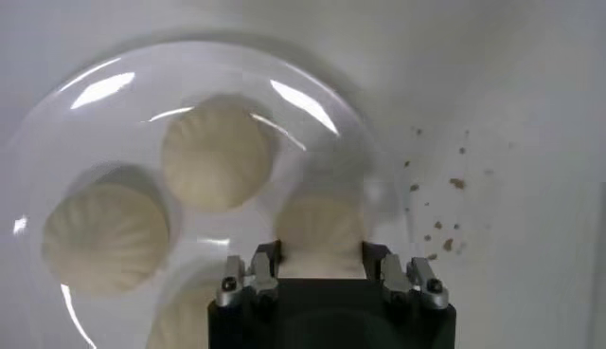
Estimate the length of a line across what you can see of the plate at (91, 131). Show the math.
Actual size ≈ 18.3 cm
Opposite edges: (130, 51), (208, 279)
Size in the image = √((208 - 130)² + (279 - 51)²) = 241 px
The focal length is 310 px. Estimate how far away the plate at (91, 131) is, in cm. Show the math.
Distance = focal length · actual size / size in the image = 310 · 18.3 / 241 = 23.5 cm
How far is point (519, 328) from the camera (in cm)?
28.5
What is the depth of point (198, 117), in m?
0.223
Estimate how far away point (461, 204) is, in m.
0.277
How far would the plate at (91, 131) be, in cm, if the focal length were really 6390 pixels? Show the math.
Distance = focal length · actual size / size in the image = 6390 · 18.3 / 241 = 485.2 cm
